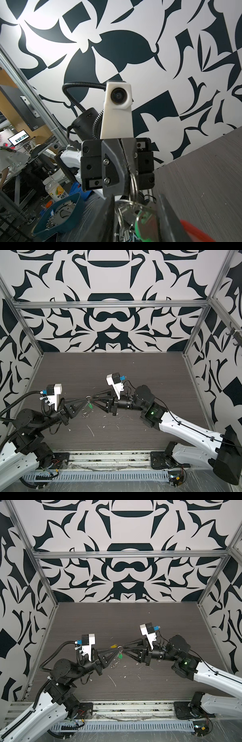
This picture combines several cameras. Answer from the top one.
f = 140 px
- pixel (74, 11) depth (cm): 56
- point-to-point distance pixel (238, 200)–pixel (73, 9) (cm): 83
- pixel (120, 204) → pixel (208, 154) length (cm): 56
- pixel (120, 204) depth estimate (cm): 13
